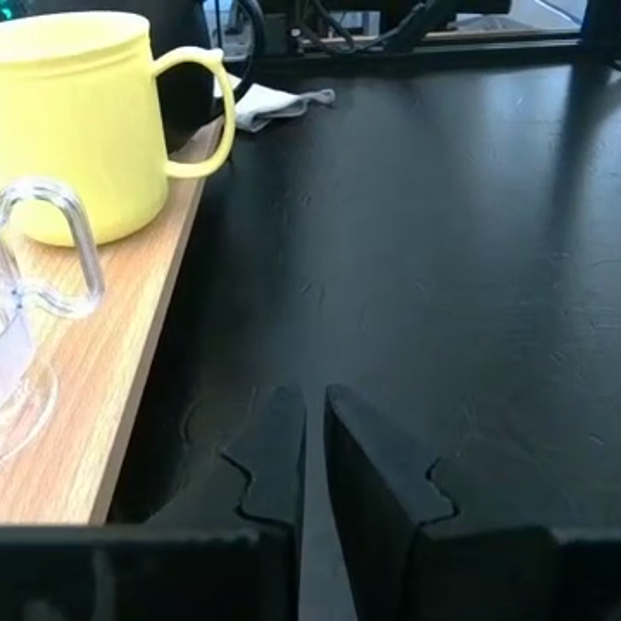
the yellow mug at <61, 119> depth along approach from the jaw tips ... 5.9 inches
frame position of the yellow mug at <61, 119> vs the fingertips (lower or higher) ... higher
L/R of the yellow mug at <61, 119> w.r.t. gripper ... left
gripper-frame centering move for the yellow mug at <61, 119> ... 3.7 inches to the left / 2.1 inches up
